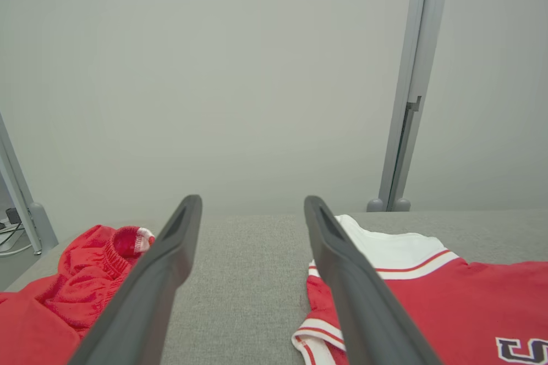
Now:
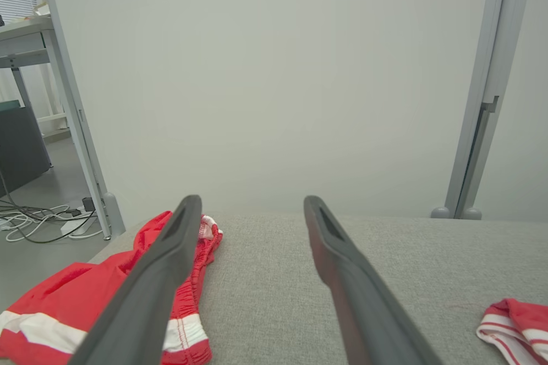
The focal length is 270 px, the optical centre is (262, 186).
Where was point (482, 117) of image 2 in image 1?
[407, 115]
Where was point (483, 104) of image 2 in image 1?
[408, 103]
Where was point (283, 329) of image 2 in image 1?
[225, 344]
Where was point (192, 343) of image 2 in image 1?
out of view
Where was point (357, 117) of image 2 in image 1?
[298, 117]
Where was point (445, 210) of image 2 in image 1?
[379, 202]
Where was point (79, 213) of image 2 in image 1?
[3, 226]
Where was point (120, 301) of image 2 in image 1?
on the gripper
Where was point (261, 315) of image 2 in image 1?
[202, 331]
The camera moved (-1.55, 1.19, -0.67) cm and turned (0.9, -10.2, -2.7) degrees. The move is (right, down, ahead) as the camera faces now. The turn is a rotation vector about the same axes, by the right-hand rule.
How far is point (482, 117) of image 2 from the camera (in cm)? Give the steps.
Match in image 1: (407, 115)
Lens distortion: small
Without the rotation = (407, 115) rotated by (-0.9, 10.2, 2.7) degrees = (479, 120)
Shift in x = 479 - 482 = -3 px, too small to triangulate
Estimated depth ≈ 56.8 cm
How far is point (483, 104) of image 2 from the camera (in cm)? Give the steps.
Match in image 1: (408, 103)
Lens distortion: too large to triangulate
Estimated depth ≈ 55.8 cm
